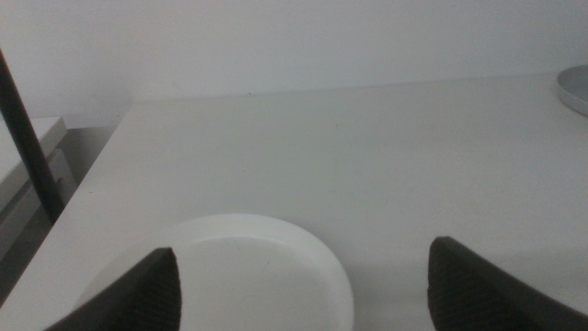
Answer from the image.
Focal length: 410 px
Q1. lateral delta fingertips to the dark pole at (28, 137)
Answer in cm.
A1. 25 cm left

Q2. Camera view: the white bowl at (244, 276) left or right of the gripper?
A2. left

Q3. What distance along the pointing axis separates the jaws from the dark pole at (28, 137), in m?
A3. about 0.27 m

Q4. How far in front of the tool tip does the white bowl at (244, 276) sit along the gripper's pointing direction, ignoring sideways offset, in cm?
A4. about 16 cm

